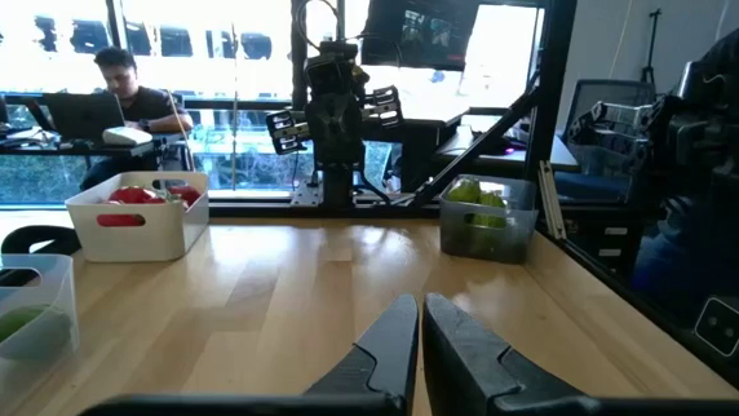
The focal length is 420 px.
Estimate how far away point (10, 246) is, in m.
0.547
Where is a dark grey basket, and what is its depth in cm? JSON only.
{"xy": [499, 244], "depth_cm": 59.7}
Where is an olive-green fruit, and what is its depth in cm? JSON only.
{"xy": [464, 193], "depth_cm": 65.7}
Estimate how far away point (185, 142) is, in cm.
277.0
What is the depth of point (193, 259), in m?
0.581
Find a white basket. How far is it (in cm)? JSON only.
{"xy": [156, 240], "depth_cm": 55.6}
